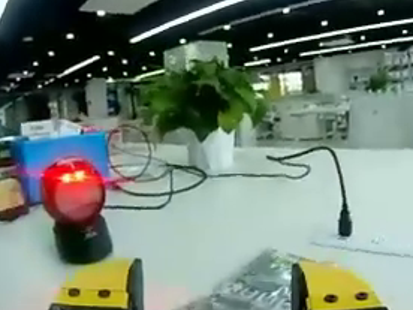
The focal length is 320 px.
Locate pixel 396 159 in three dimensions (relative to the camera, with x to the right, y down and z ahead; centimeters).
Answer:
(47.2, 2.4, 69.9)

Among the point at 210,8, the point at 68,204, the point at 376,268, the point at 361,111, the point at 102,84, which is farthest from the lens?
the point at 102,84

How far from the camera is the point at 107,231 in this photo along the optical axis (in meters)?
0.418

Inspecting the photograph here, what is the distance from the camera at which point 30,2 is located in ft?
12.419

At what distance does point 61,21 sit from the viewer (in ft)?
15.238

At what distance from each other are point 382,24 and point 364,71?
990 millimetres

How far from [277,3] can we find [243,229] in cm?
495.9

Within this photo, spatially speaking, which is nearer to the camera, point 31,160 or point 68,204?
point 68,204

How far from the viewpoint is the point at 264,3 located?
180.18 inches

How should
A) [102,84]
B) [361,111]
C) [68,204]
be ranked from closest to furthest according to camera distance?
[68,204], [361,111], [102,84]

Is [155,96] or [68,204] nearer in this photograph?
[68,204]

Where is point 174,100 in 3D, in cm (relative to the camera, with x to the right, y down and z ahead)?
(-8.4, -13.8, 81.1)

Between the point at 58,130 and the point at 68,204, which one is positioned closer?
the point at 68,204

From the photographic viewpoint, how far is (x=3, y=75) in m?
5.751

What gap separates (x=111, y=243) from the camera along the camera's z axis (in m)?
0.424

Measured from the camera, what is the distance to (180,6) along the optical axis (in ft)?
15.060

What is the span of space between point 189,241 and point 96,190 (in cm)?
14.7

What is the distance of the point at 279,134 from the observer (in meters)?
4.481

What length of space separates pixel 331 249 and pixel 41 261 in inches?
15.33

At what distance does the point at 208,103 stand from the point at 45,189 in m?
0.515

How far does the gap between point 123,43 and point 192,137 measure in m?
4.978

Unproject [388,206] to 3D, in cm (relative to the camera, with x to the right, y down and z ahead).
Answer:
(28.6, 9.0, 44.5)

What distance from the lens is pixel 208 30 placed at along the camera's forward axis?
204.28 inches
